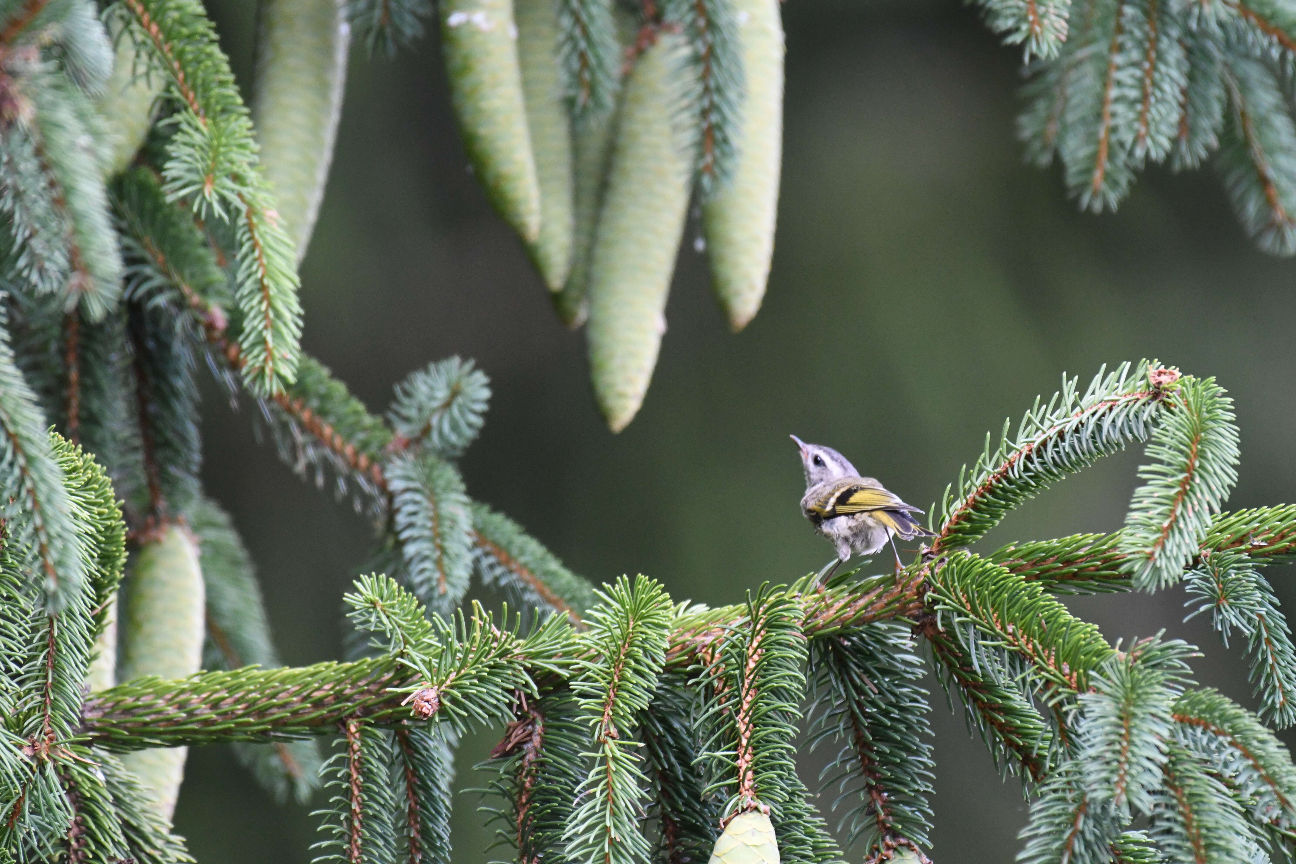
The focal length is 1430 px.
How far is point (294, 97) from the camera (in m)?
0.47
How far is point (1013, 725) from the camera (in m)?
0.34
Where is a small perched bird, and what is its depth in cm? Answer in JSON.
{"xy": [853, 505], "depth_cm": 44.9}
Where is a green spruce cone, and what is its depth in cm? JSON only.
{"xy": [639, 235], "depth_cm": 47.7}
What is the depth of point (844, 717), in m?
0.36
